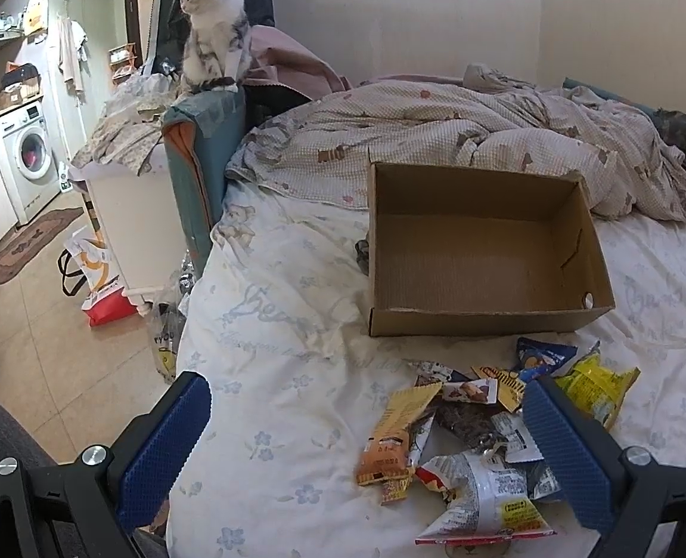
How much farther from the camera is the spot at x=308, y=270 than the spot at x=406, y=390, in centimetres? By about 18.1 centimeters.
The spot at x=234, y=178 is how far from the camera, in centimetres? I'd estimate 77.8 centimeters.
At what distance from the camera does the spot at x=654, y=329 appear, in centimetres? It's about 37.7 centimeters away.
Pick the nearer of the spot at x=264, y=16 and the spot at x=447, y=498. The spot at x=447, y=498 is nearer.
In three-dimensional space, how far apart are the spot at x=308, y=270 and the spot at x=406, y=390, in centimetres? Looks like 24.7 centimeters.
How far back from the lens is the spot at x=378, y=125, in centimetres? That's 80.2 centimeters.
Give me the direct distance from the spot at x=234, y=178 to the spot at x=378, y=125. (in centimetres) Best guess: 35.3 centimeters.
